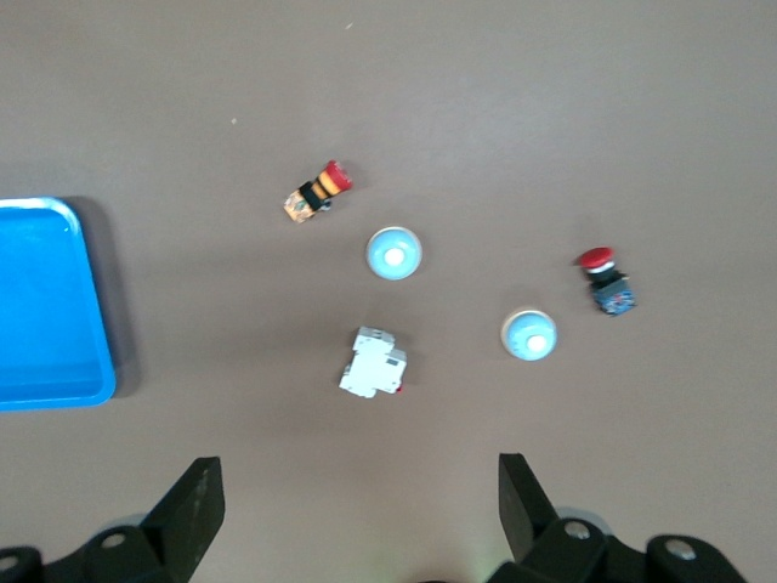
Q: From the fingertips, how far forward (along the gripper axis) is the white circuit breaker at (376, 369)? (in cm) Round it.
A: 40cm
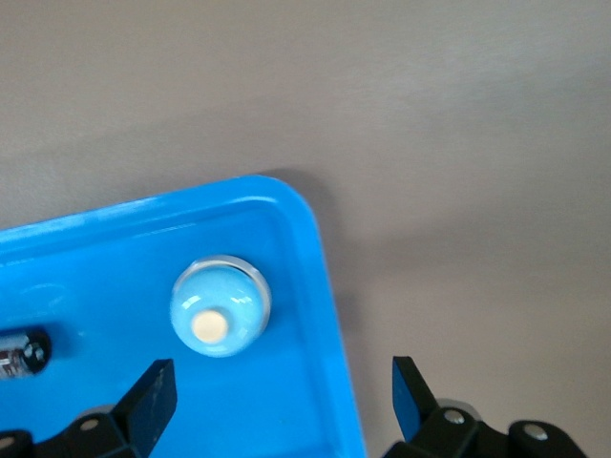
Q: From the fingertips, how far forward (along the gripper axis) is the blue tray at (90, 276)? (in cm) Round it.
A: 9cm
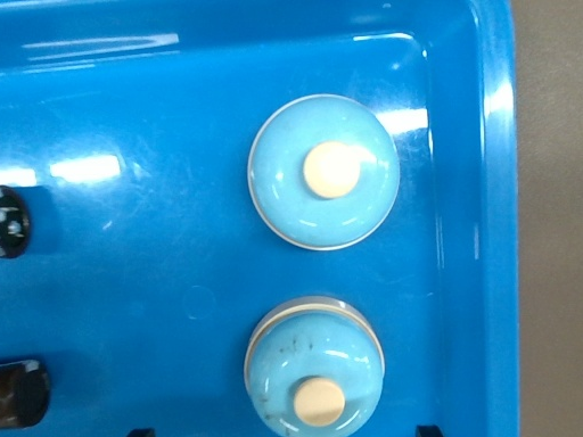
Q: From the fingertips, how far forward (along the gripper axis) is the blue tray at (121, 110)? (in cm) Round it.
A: 4cm
